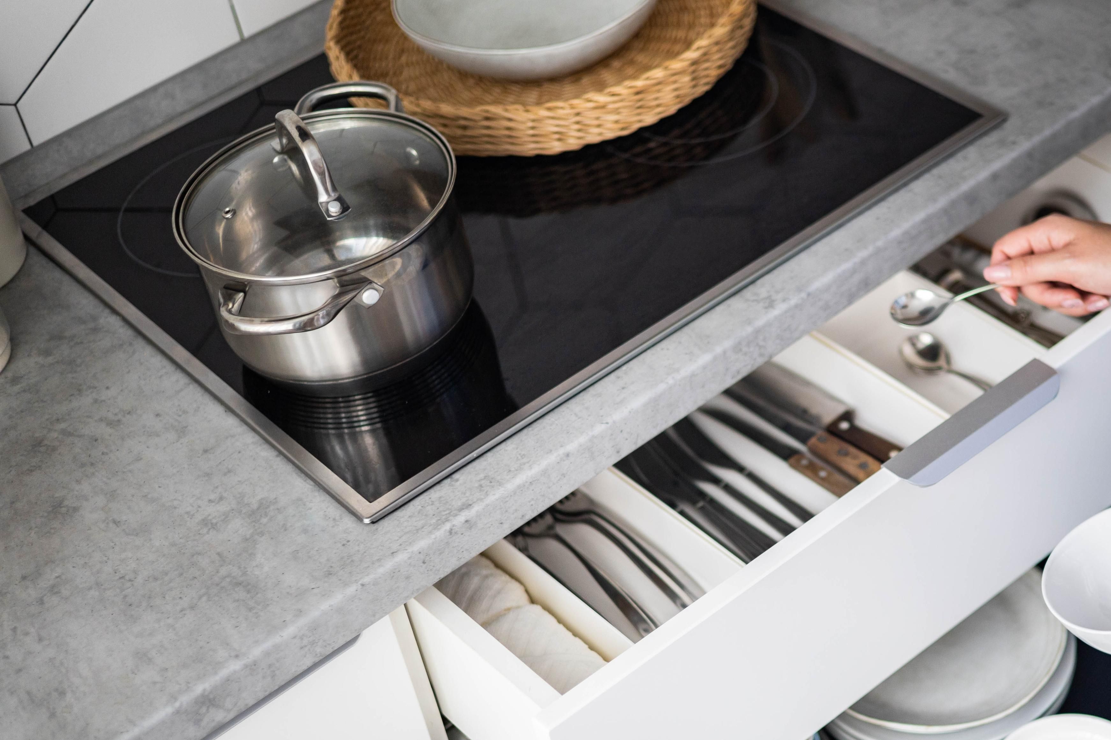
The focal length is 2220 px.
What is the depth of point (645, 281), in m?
1.501
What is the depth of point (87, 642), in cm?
129.8
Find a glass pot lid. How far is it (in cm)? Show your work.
Pixel: (311, 199)
Edge pixels: (177, 231), (451, 158)
Span in the image = sqrt((451 - 177)^2 + (231 - 158)^2) = 284 px
Physical span: about 18.2 cm
Depth = focal length * physical span / span in the image = 2220 * 18.2 / 284 = 142.3 cm
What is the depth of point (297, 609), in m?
1.309
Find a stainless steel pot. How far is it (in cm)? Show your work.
Pixel: (329, 240)
Edge pixels: (325, 387), (338, 85)
Span in the image = sqrt((338 - 325)^2 + (387 - 85)^2) = 302 px
Physical span: about 19.2 cm
Depth = focal length * physical span / span in the image = 2220 * 19.2 / 302 = 141.1 cm
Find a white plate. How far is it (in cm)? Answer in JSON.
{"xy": [960, 739], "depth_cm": 159.3}
